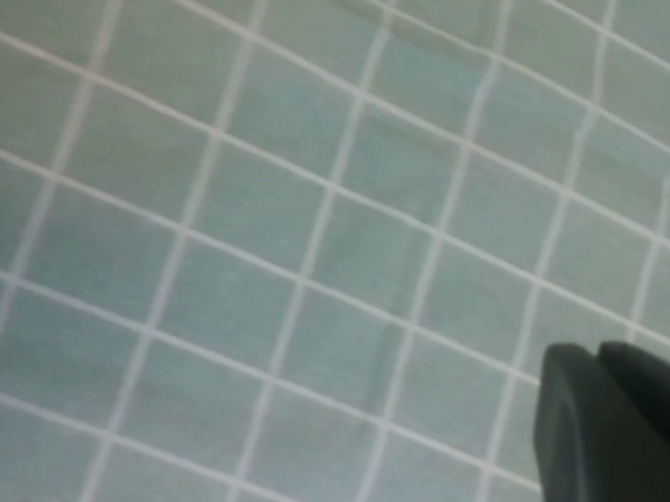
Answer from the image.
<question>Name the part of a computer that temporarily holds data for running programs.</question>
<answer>RAM</answer>
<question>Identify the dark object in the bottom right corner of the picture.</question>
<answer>It looks like part of the gripper, with dark, rounded finger tips.</answer>
<question>How far is pixel x=265, y=79 from me, looking through this camera?</question>
<answer>11.1 inches</answer>
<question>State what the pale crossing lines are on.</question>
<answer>On the green cloth-like surface</answer>
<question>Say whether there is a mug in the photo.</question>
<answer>No, there is no mug.</answer>
